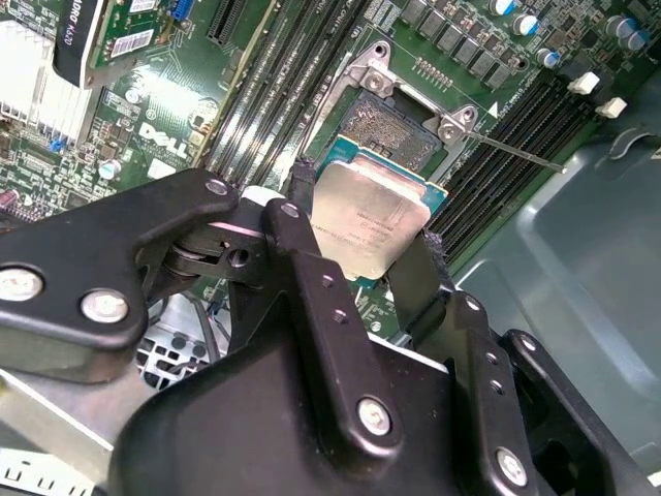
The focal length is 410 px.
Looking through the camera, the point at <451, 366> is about 97 mm away.
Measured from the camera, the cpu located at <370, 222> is 145 mm away.
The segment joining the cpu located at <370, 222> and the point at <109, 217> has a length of 88 mm.
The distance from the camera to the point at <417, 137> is 214 mm.
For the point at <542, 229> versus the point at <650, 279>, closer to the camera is the point at <650, 279>.
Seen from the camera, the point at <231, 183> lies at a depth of 226 mm.
